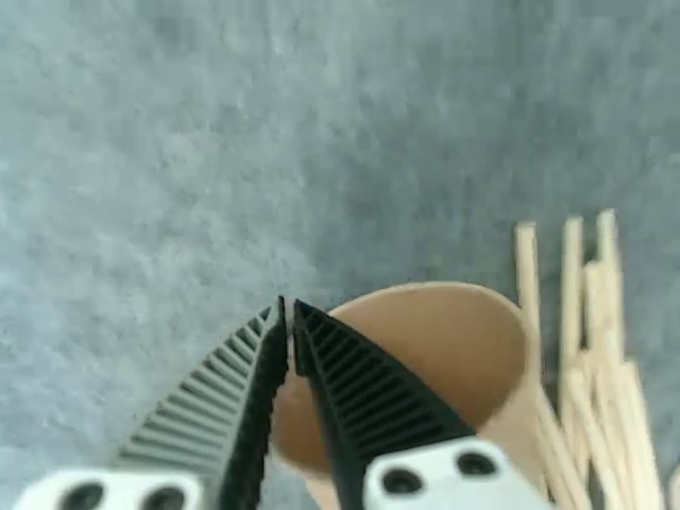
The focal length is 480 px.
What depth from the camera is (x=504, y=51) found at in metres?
0.150

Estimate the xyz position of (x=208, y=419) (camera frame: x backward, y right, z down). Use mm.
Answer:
(-91, -23, 31)

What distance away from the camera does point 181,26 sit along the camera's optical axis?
0.148 meters

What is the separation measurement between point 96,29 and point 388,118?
0.094m

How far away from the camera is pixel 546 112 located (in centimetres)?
15.5

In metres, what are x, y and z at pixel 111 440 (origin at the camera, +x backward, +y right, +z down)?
(-0.195, -0.088, 0.075)

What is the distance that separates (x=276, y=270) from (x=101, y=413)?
9.1 centimetres

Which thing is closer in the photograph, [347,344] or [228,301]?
[347,344]

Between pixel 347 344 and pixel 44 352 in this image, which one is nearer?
pixel 347 344

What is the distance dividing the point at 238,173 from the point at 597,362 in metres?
0.144

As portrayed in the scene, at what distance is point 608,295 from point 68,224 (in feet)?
0.615

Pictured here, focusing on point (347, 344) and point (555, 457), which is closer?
point (347, 344)

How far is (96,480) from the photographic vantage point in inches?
2.89

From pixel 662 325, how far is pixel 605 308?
2.7cm

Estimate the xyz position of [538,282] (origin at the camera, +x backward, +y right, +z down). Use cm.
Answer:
(-17.4, 7.4, 1.0)

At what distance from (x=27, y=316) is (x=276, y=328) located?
0.352 feet

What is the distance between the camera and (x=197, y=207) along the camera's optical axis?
0.165m

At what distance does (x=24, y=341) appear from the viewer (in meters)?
0.176

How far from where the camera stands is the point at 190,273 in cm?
17.0

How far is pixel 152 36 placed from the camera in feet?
0.490

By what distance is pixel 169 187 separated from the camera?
16.3cm
